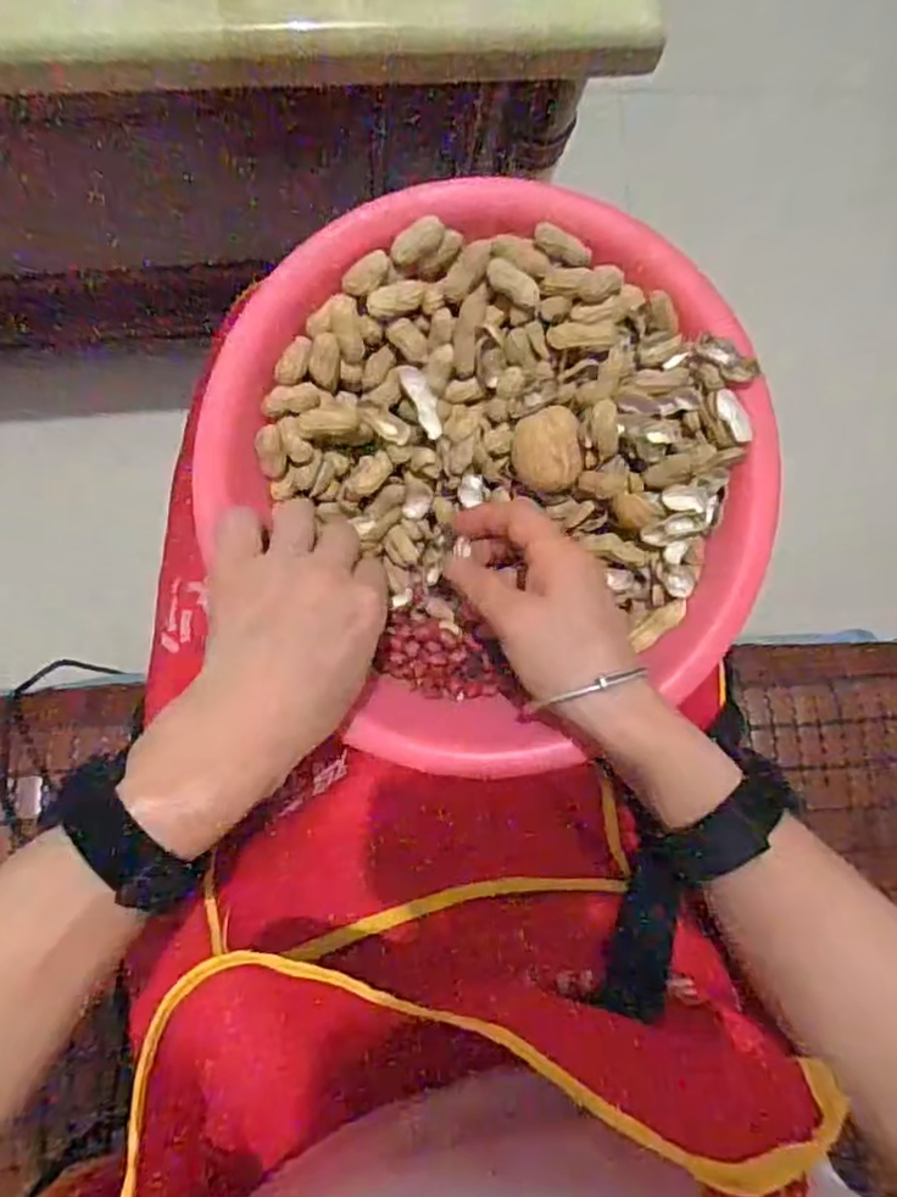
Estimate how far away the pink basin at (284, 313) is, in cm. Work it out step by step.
Endpoints: (486, 180), (486, 779)
Physical size ≈ 29.6 cm
Apparent size = 779 - 180 = 599 px
Focal length ≈ 730 px
Distance = focal length * physical size / apparent size = 730 * 29.6 / 599 = 36.1 cm
